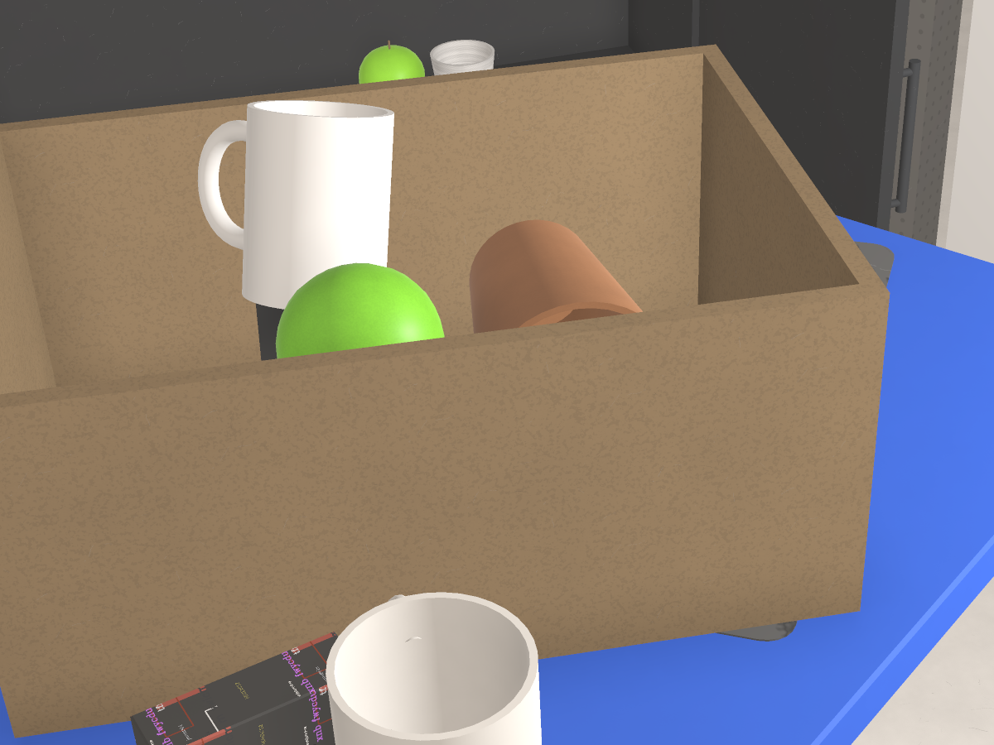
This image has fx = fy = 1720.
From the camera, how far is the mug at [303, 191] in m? 0.774
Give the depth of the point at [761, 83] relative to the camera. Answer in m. 1.831
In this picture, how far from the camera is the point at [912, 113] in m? 1.635
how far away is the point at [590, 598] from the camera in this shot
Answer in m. 0.757
